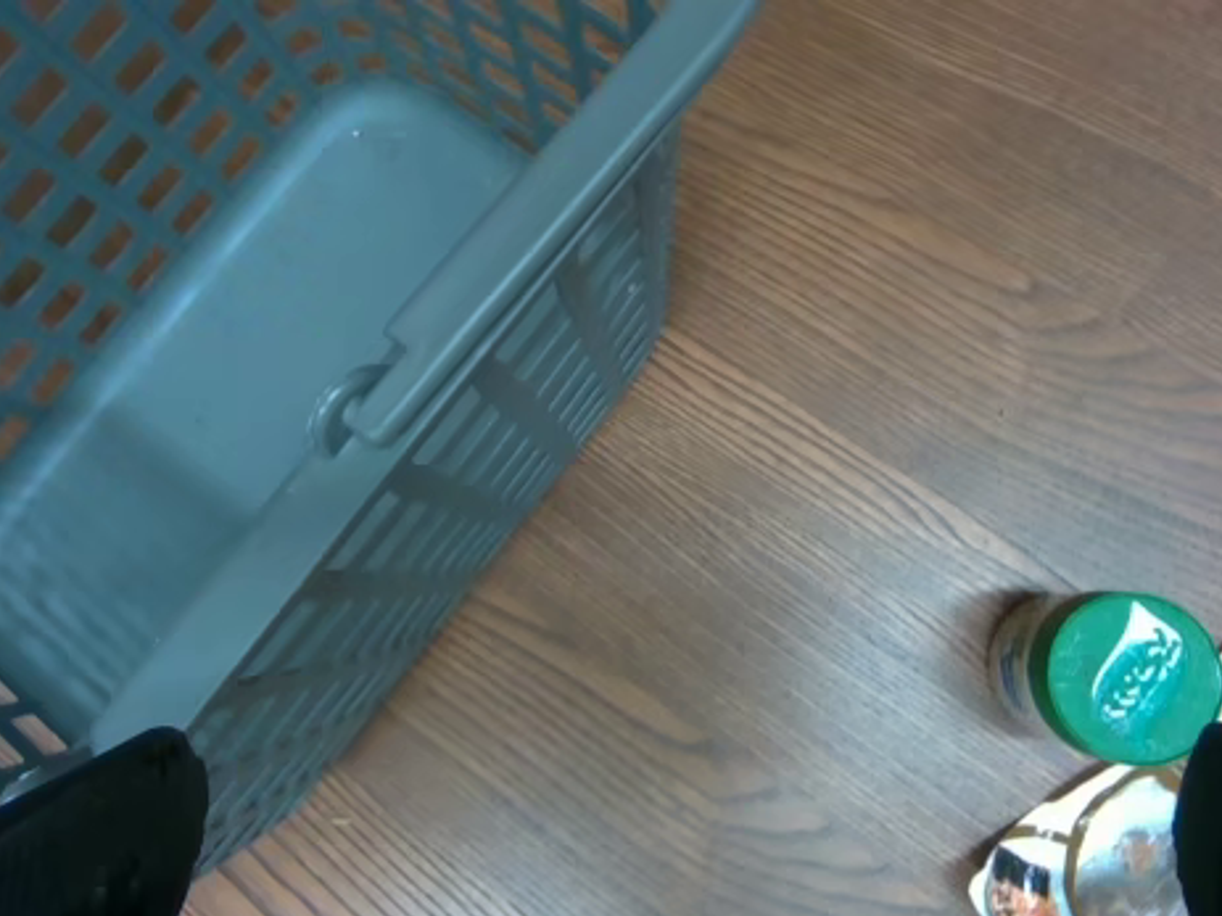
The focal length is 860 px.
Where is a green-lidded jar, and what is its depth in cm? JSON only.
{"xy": [1101, 658], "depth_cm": 32.3}
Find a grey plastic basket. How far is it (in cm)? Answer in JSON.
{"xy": [241, 252], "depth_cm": 44.4}
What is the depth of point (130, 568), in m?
0.419
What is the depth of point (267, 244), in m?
0.444
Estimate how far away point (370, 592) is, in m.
0.279
